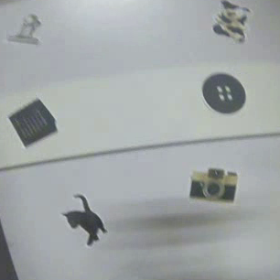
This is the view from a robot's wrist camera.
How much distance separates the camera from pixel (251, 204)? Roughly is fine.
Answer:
26 cm
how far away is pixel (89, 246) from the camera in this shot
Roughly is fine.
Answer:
26 cm
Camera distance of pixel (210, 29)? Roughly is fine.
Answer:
26 cm
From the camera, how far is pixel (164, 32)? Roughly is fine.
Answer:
26 cm
